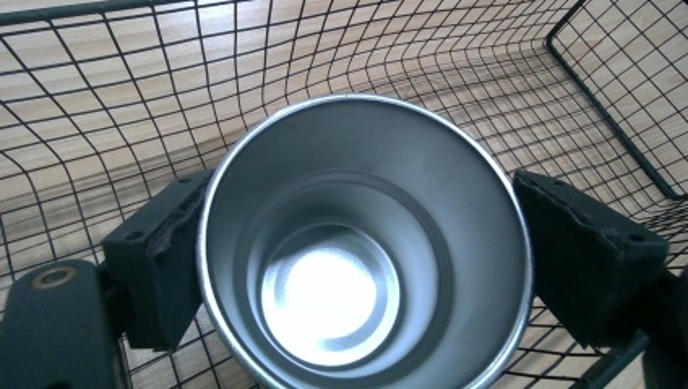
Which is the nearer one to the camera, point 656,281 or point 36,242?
point 656,281

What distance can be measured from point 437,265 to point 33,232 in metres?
0.158

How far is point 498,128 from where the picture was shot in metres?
0.221

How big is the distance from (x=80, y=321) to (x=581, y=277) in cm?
9.4

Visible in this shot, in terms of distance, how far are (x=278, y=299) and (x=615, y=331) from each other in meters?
0.088

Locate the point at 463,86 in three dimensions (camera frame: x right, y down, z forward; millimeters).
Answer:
(79, -70, 230)

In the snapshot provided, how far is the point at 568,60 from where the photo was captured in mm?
267

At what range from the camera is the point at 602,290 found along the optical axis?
0.068 metres

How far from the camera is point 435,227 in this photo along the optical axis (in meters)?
0.108

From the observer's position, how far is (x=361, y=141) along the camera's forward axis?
0.333ft

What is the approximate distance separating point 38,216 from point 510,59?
0.290 m

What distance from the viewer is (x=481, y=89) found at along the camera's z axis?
233 millimetres

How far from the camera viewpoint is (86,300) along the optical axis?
5.8 centimetres

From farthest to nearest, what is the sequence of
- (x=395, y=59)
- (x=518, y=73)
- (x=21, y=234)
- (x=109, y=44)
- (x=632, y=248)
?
(x=518, y=73) > (x=395, y=59) > (x=109, y=44) > (x=21, y=234) > (x=632, y=248)

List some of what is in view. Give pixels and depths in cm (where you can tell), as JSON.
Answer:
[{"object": "shiny metal cup", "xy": [341, 201], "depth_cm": 11.9}, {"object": "black wire basket", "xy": [520, 89]}]

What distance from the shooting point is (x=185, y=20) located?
8.00 inches

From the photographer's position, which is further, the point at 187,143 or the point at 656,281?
the point at 187,143

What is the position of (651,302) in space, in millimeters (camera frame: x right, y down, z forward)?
(57, 20, 64)
